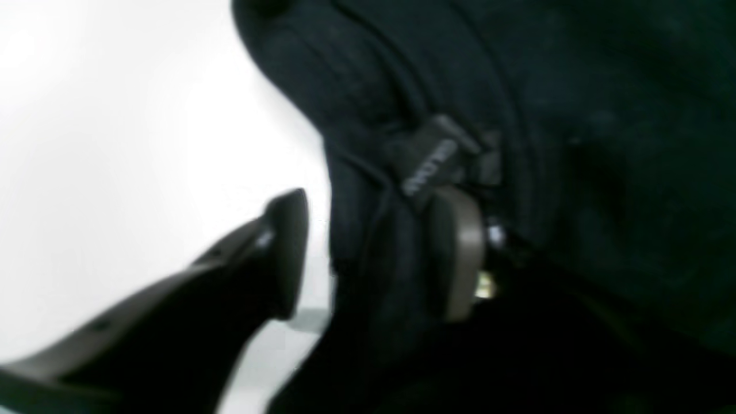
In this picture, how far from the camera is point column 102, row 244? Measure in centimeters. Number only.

14.2

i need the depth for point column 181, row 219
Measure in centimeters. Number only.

13.2

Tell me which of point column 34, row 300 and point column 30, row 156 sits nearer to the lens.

point column 30, row 156

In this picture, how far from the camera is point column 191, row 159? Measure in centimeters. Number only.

12.6

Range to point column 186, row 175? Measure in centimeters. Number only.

12.8

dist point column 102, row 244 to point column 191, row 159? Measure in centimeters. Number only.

6.5

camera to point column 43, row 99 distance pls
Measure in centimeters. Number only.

12.8

